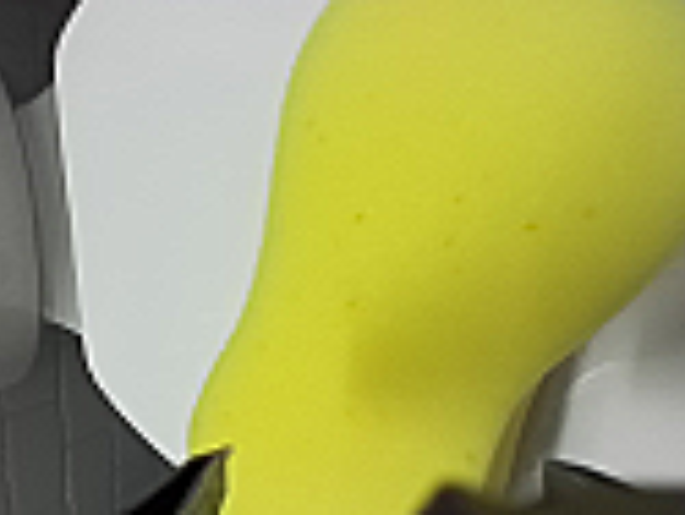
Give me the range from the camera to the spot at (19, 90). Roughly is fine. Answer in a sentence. The spot at (19, 90) is at a depth of 57 centimeters.
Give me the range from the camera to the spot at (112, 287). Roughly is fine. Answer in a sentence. The spot at (112, 287) is at a depth of 34 centimeters.
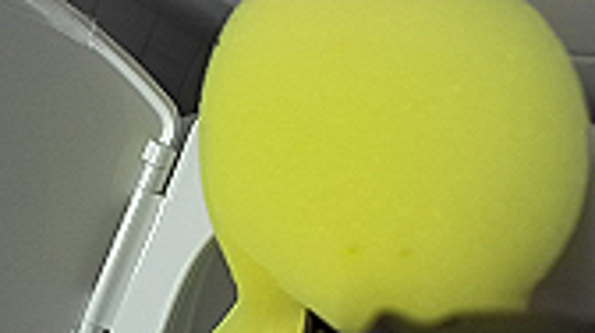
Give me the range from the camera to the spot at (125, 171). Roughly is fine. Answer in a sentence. The spot at (125, 171) is at a depth of 29 centimeters.
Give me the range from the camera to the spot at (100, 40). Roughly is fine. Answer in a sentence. The spot at (100, 40) is at a depth of 24 centimeters.
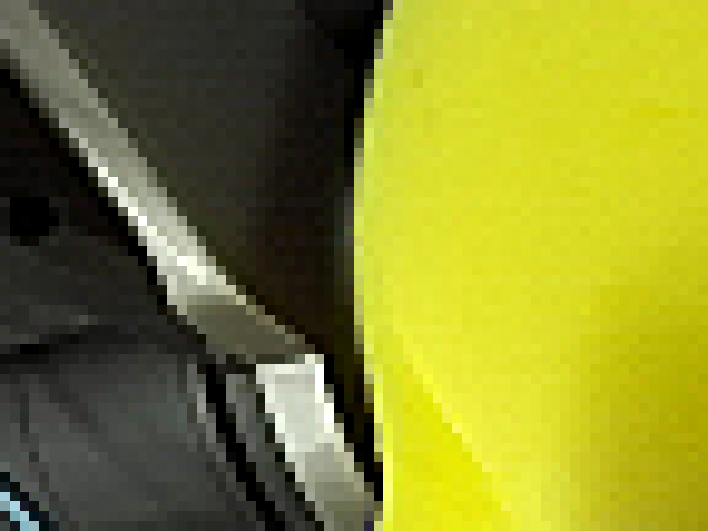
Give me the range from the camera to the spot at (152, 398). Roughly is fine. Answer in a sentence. The spot at (152, 398) is at a depth of 20 centimeters.
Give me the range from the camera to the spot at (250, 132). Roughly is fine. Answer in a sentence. The spot at (250, 132) is at a depth of 18 centimeters.
